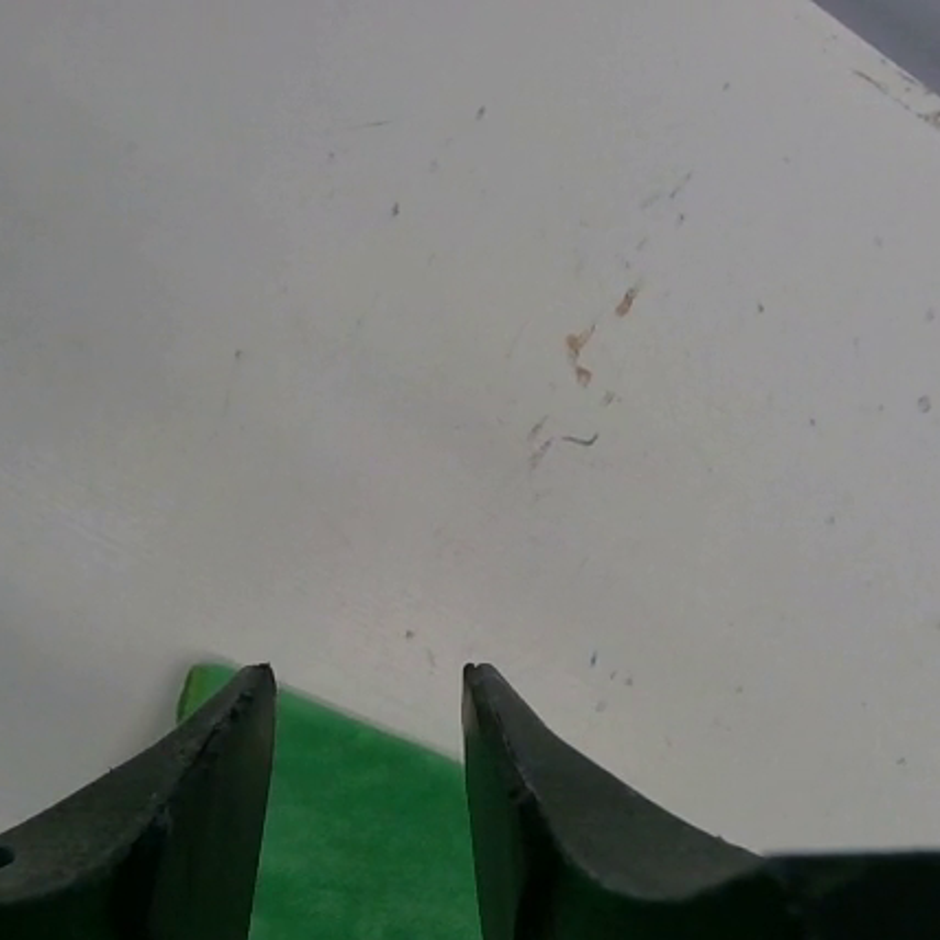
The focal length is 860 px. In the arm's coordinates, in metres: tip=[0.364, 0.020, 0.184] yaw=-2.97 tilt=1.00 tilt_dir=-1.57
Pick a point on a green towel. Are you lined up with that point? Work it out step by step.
Green towel: at (363, 938)
Where the gripper would land if lowered vertically: (271, 663)
Gap right in the picture ~ 0.034 m
Gap up in the picture ~ -0.096 m
Picture right, in the arm's axes = (cos(yaw), sin(yaw)) = (cos(-2.97), sin(-2.97)) = (-0.985, -0.171)
Picture up, in the arm's axes = (-sin(yaw), cos(yaw)) = (0.171, -0.985)
Move = gap right * picture right + gap up * picture up = 0.034 * (-0.985, -0.171) + (-0.096) * (0.171, -0.985) = (-0.050, 0.089) m
Goal = tip + move = (0.364, 0.020) + (-0.050, 0.089) = (0.314, 0.109) m
Length of the move = sqrt((-0.050)**2 + 0.089**2) = 0.102 m
Lined up (within 0.02 m)? 0.102 >= 0.02, so no
